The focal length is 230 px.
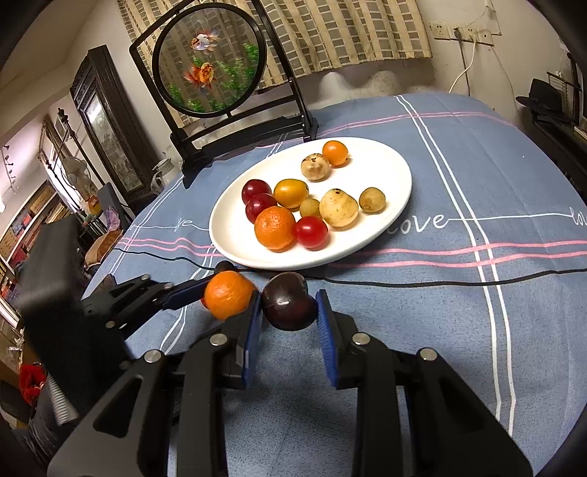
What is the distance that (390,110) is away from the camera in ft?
1.297

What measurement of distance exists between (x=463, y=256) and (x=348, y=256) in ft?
0.357

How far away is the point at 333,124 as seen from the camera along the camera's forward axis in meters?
0.448

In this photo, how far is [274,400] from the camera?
13.7 centimetres

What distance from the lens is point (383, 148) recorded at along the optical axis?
266 millimetres

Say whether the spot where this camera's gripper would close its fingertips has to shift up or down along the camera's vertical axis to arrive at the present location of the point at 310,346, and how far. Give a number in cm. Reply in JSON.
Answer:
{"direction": "down", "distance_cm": 4.5}

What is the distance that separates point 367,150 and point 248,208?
185 mm

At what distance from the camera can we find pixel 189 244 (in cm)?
31.5

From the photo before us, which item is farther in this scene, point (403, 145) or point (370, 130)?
point (370, 130)

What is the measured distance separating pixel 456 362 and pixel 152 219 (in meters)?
0.589

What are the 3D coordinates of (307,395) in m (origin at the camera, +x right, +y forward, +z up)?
(0.012, 0.132, -0.110)

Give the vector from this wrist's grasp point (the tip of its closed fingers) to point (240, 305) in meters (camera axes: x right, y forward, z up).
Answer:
(-0.040, 0.035, -0.014)

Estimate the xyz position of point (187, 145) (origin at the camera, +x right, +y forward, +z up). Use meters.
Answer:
(-0.285, 0.540, 0.261)

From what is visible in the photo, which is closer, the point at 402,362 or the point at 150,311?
the point at 402,362

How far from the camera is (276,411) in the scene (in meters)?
0.130

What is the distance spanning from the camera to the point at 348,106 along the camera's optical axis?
501 mm

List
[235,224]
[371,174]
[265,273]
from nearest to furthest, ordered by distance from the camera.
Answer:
[265,273], [371,174], [235,224]

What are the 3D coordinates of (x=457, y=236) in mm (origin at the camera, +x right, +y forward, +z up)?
(151, 164, 3)

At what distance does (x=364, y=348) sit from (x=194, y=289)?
0.147 m

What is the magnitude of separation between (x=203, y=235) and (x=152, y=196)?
4.853 ft

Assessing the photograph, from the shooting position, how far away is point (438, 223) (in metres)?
0.183

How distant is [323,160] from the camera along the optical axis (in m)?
0.294

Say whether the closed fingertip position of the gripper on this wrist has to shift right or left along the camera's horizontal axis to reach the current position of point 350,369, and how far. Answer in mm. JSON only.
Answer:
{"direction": "right", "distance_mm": 19}

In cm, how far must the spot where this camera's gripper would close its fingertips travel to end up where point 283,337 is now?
6.3

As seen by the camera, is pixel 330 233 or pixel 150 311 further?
pixel 330 233

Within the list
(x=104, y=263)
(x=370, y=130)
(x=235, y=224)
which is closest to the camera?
(x=235, y=224)
